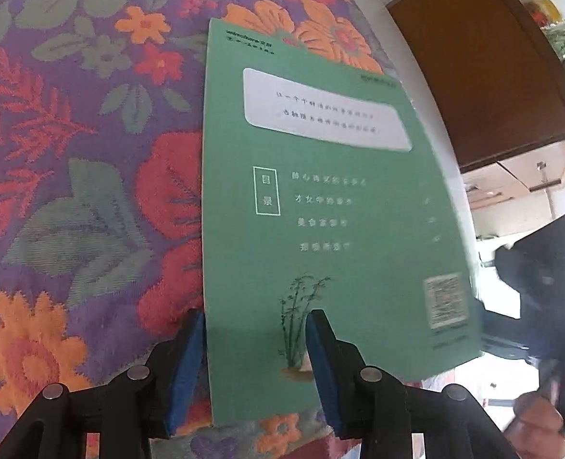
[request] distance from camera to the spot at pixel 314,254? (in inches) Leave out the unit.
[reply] 6.0
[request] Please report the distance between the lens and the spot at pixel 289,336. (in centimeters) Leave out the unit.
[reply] 13.4
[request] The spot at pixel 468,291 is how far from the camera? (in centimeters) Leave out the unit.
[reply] 17.6
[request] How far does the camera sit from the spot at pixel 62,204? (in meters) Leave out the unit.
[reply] 0.093
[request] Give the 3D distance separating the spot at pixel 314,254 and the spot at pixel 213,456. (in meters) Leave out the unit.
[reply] 0.112
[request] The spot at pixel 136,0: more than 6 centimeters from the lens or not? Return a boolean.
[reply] true
